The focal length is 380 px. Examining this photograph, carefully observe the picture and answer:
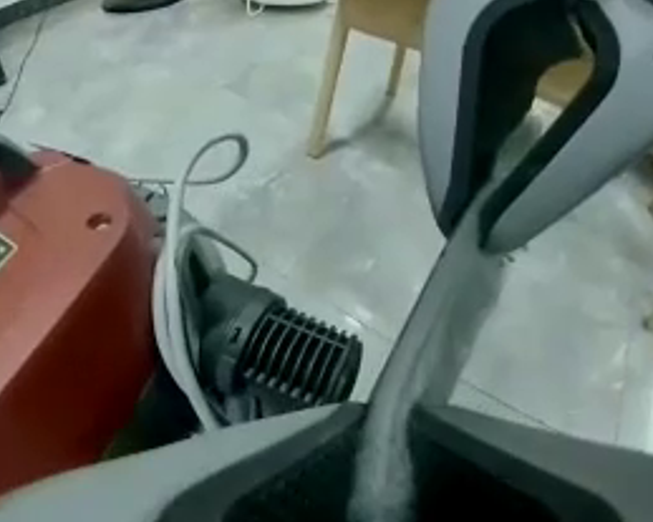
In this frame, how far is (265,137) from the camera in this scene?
0.957 metres

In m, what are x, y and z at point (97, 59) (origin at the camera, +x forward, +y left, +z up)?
(1.216, 0.881, 0.724)

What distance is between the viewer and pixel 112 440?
0.165m

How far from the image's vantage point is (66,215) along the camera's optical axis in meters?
0.172

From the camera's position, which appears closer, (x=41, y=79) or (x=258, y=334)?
(x=258, y=334)

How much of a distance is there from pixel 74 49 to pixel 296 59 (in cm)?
93.1

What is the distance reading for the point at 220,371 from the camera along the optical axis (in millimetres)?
186

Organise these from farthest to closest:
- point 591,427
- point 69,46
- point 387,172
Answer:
1. point 69,46
2. point 387,172
3. point 591,427

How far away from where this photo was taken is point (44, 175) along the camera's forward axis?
19.1cm

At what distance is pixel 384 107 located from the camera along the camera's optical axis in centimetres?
106.9

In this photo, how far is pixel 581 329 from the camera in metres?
0.642

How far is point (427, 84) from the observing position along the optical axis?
0.423ft

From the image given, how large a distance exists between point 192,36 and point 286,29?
381 mm

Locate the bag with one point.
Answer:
(417, 364)

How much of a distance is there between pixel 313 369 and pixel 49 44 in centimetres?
191.2

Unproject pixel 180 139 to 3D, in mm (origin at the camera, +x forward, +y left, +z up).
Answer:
(935, 385, 305)

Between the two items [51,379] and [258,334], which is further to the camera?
[258,334]

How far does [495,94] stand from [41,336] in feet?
0.660
